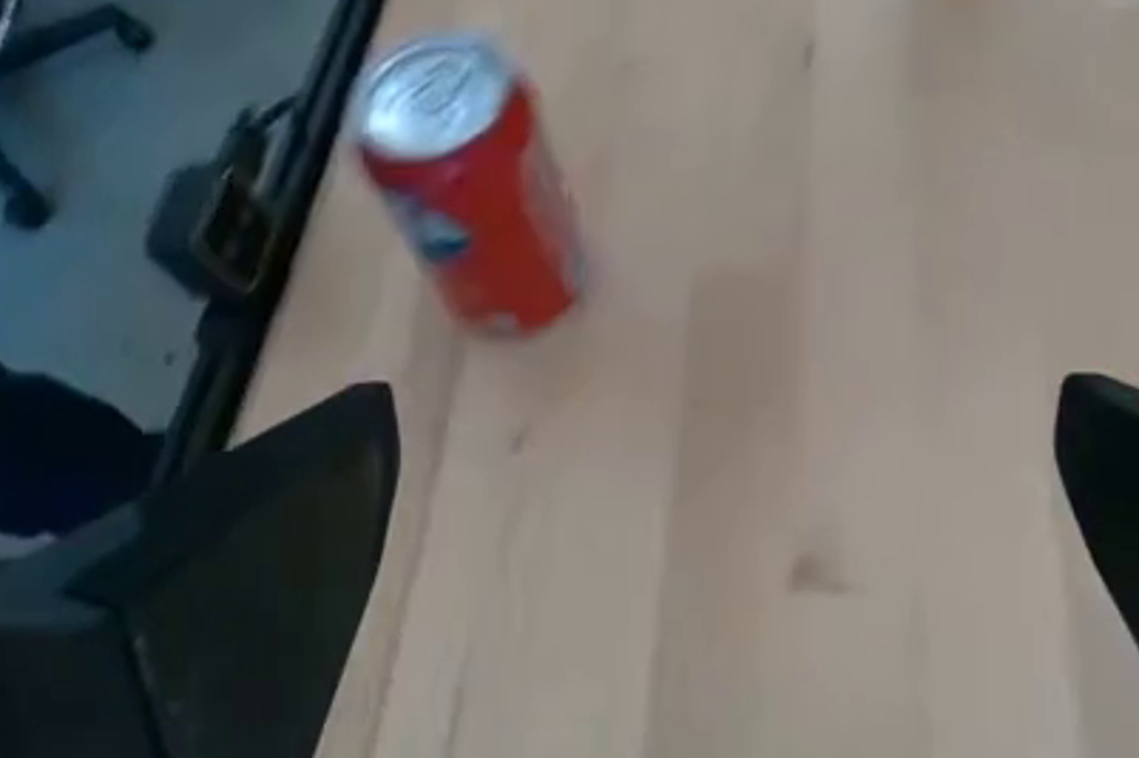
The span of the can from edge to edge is 6 cm.
